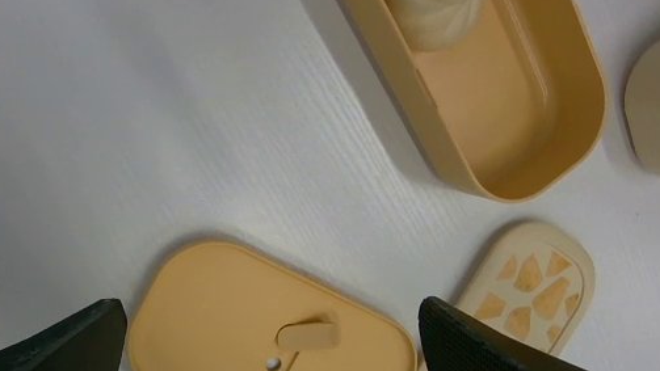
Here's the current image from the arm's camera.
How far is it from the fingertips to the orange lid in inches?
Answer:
6.5in.
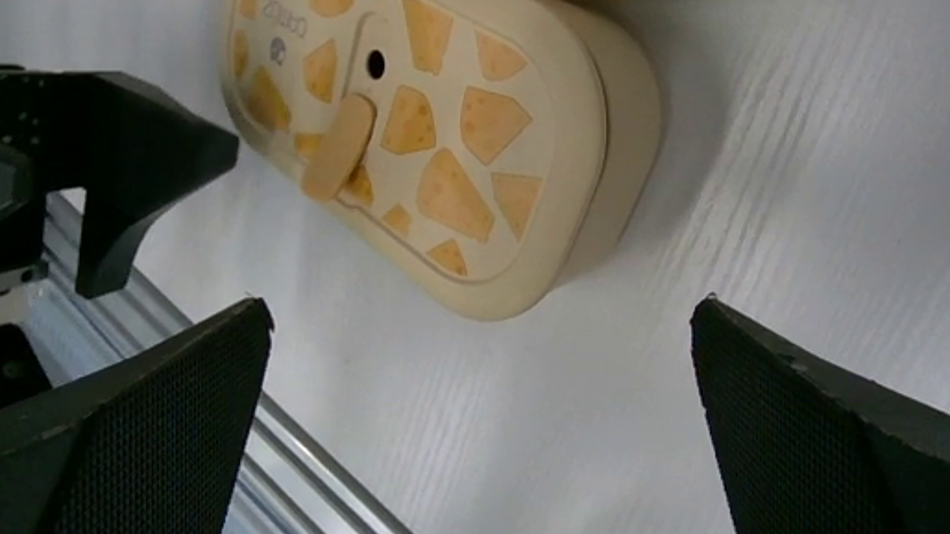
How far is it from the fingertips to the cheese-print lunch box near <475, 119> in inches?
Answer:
3.3in.
